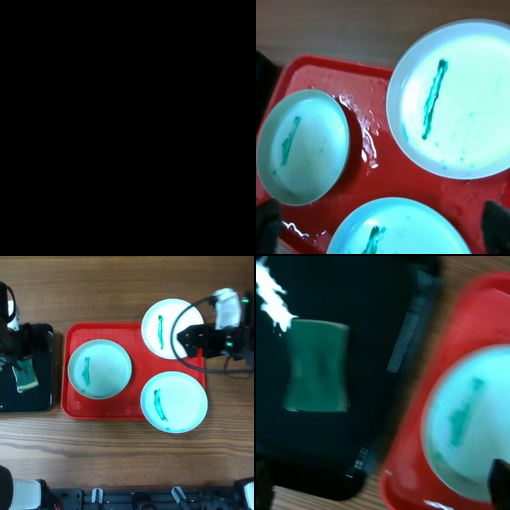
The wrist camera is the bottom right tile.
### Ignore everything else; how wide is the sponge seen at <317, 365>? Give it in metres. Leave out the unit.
0.057

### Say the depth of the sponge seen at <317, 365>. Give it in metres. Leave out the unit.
0.257

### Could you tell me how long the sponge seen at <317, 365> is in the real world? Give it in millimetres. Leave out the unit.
98

